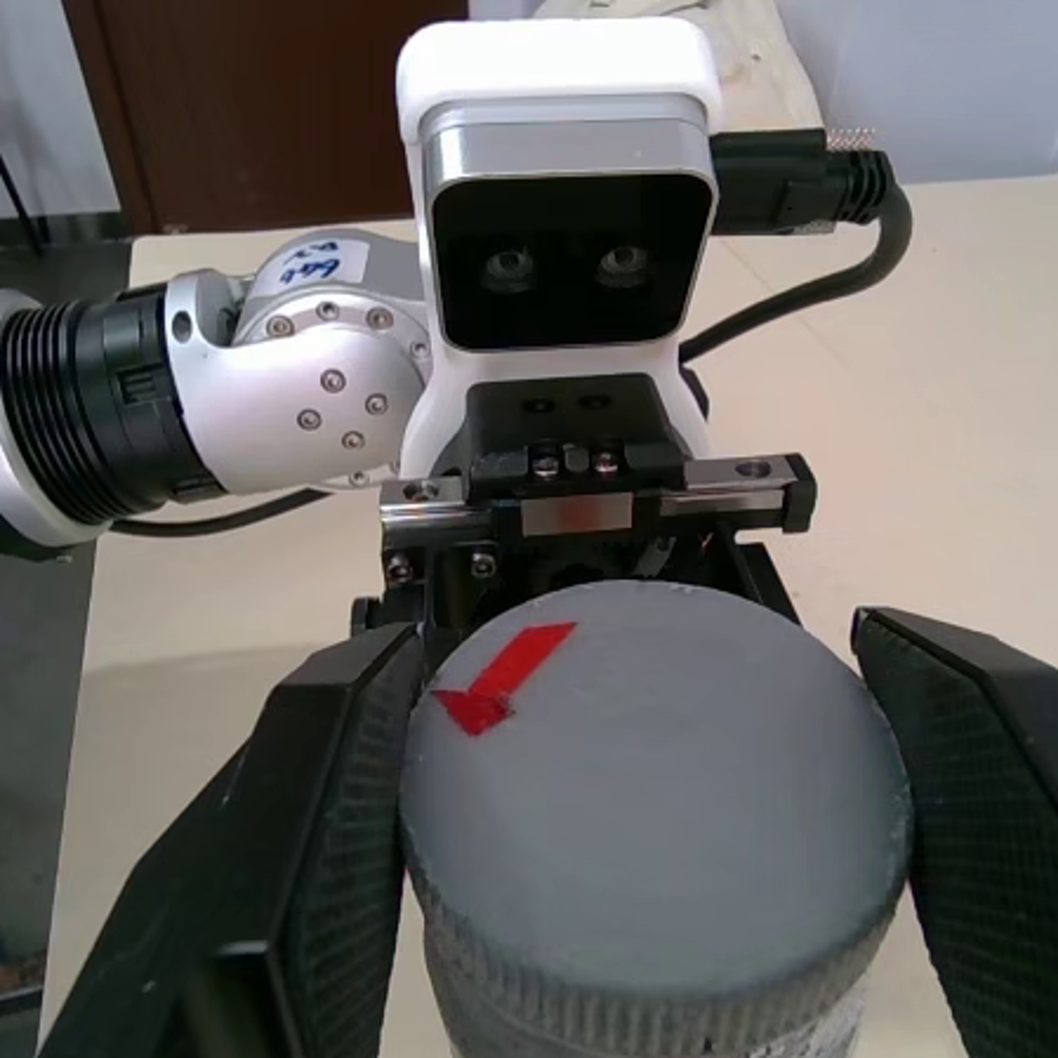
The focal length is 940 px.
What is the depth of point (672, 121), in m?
0.130
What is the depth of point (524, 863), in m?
0.079
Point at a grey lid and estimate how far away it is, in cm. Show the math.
Position in the image: (660, 861)
Edge pixels: (404, 820), (908, 820)
Size in the image = 908 − 404 = 504 px
Real size ≈ 4.5 cm
Distance from the camera = focal length × real size / size in the image = 940 × 4.5 / 504 = 8.4 cm
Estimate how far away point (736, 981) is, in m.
0.072
